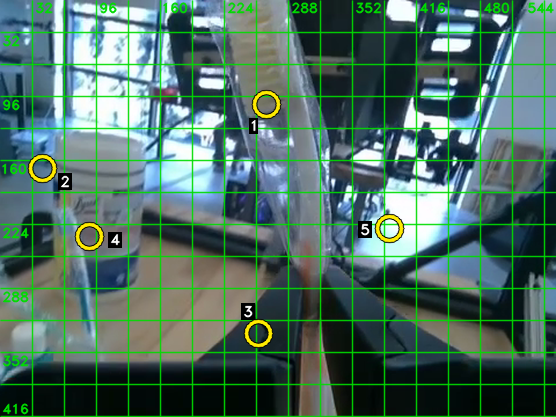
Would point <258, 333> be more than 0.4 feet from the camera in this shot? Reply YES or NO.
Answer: NO
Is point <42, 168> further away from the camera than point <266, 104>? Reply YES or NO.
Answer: YES
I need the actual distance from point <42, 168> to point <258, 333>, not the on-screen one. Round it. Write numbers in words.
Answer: fifteen feet
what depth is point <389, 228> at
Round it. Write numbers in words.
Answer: twelve feet
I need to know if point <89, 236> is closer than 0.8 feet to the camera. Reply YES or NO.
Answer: NO
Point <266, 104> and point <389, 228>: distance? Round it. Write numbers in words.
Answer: twelve feet
